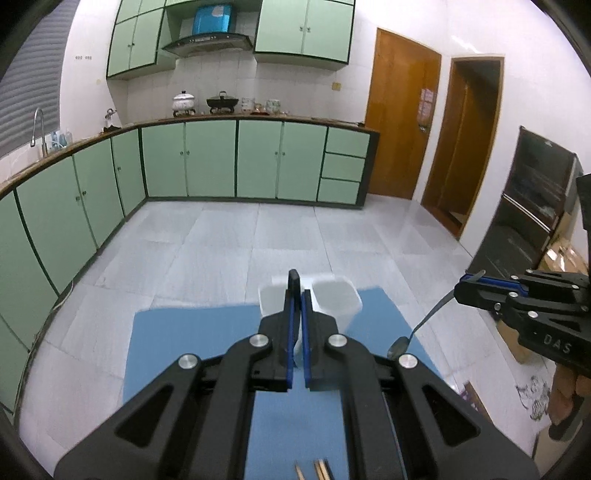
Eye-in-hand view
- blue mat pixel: x=185, y=343
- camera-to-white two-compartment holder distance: 0.36 m.
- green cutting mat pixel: Not in view.
